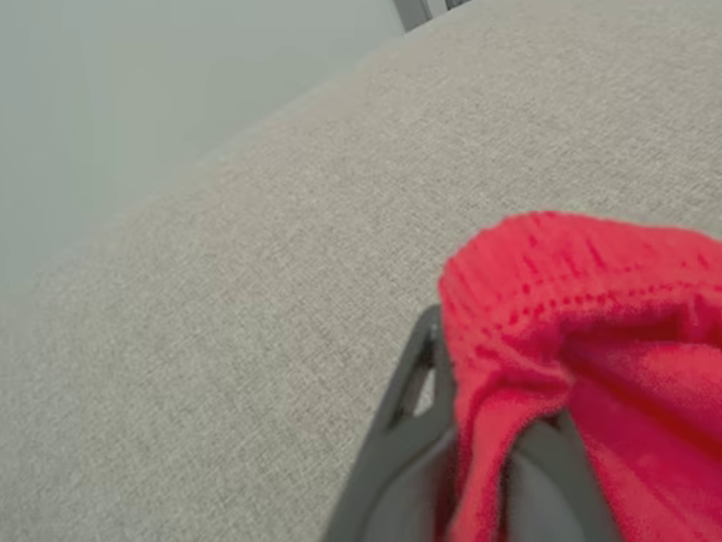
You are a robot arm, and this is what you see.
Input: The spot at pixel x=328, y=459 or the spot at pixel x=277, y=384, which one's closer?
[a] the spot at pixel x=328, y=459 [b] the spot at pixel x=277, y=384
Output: [a] the spot at pixel x=328, y=459
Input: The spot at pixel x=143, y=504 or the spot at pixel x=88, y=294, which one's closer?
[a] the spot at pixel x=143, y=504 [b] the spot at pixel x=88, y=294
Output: [a] the spot at pixel x=143, y=504
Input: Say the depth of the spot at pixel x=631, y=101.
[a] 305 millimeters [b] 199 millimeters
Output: [a] 305 millimeters
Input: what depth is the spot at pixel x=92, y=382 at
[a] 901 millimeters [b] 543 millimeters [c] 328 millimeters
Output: [c] 328 millimeters
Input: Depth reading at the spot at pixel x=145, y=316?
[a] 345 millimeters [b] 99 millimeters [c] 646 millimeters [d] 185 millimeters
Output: [a] 345 millimeters
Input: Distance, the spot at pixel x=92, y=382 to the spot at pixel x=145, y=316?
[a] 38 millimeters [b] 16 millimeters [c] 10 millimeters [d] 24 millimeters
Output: [a] 38 millimeters
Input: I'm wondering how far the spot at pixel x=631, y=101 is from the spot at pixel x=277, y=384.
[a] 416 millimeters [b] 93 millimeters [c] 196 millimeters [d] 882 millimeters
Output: [c] 196 millimeters
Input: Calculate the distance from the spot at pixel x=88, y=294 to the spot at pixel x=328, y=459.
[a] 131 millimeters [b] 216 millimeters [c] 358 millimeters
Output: [b] 216 millimeters
